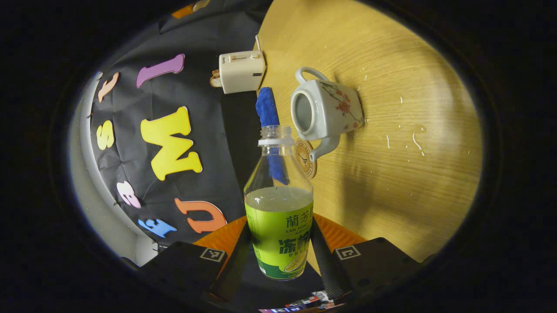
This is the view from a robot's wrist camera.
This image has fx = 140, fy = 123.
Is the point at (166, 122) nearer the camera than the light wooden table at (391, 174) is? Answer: No
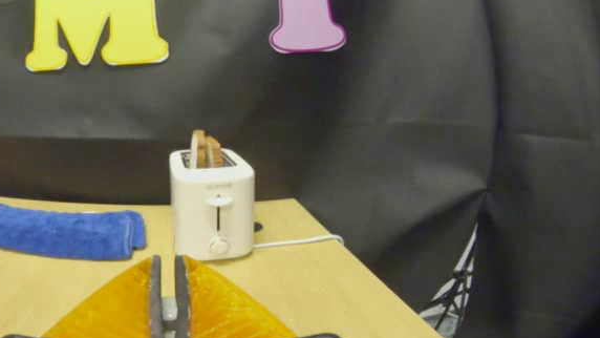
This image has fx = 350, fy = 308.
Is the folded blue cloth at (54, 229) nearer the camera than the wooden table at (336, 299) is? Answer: No
